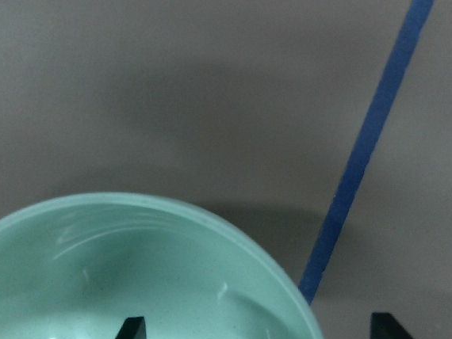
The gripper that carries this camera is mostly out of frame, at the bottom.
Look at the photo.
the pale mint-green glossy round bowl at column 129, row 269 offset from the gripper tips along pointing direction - 2.3 centimetres.
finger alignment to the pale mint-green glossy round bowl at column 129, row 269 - 6.1 centimetres to the left, 1.6 centimetres up.
